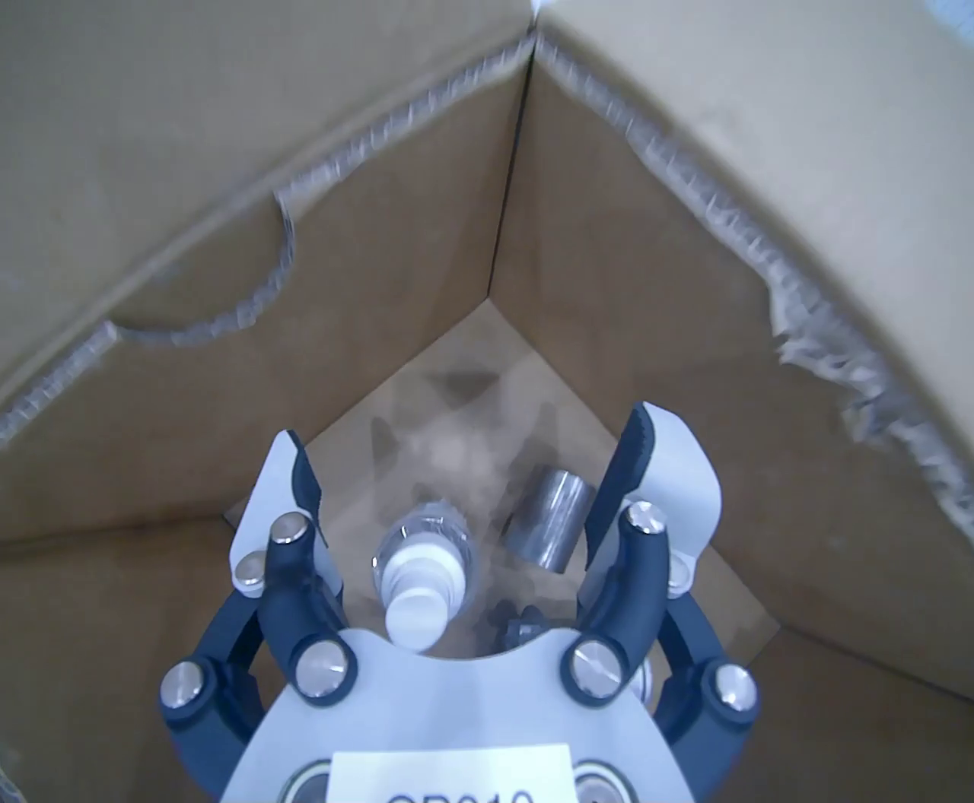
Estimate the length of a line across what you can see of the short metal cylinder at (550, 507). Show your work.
Physical size ≈ 5.1 cm
Endpoints: (528, 562), (567, 470)
Apparent size = √((567 − 528)² + (562 − 470)²) = 100 px
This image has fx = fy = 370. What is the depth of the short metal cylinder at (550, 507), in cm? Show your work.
Depth = focal length × physical size ÷ apparent size = 370 × 5.1 ÷ 100 = 18.9 cm
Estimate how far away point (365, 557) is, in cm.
21.5
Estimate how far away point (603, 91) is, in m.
0.097
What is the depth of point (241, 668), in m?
0.075
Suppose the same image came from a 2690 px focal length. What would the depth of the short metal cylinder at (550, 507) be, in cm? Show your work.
Depth = focal length × physical size ÷ apparent size = 2690 × 5.1 ÷ 100 = 137.2 cm
